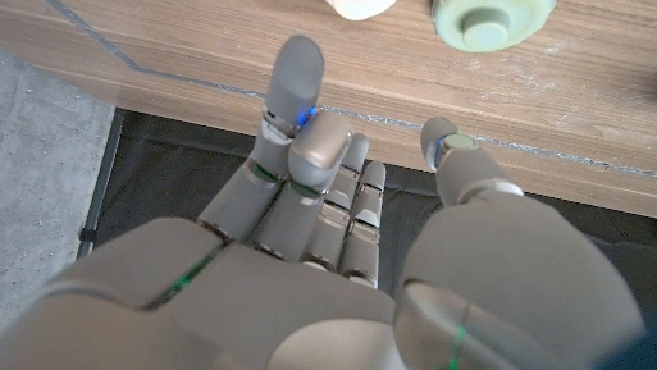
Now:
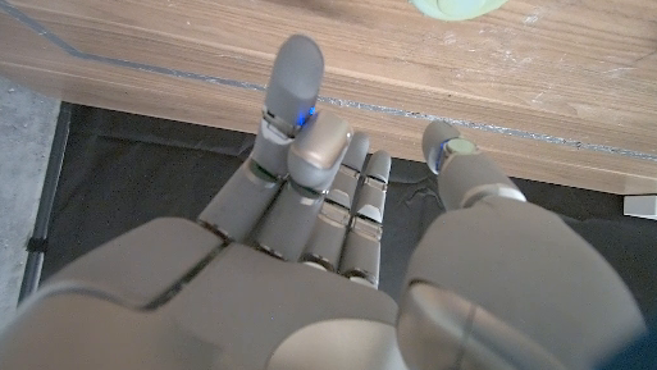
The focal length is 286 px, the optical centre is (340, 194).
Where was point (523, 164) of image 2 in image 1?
[549, 182]
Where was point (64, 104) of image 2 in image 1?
[119, 110]
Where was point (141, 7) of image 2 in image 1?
[201, 33]
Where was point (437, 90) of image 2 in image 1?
[462, 109]
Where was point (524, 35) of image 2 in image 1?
[546, 63]
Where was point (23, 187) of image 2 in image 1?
[80, 183]
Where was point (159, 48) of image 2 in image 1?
[210, 65]
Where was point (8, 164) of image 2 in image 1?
[69, 162]
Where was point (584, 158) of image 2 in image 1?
[614, 178]
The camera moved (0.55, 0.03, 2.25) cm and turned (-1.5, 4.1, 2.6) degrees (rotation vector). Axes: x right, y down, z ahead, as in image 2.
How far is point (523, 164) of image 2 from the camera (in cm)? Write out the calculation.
Match in image 1: (549, 182)
Lens distortion: small
Corrected for the turn = (549, 182) rotated by (1.5, -4.1, -2.6) degrees = (519, 167)
Disparity in x = 519 - 523 = -4 px, too small to triangulate
Depth by eye ~ 55.3 cm
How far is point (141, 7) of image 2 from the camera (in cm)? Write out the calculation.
Match in image 1: (201, 33)
Lens distortion: small, but non-square pixels can throw off triangulation
Depth by eye ~ 23.5 cm
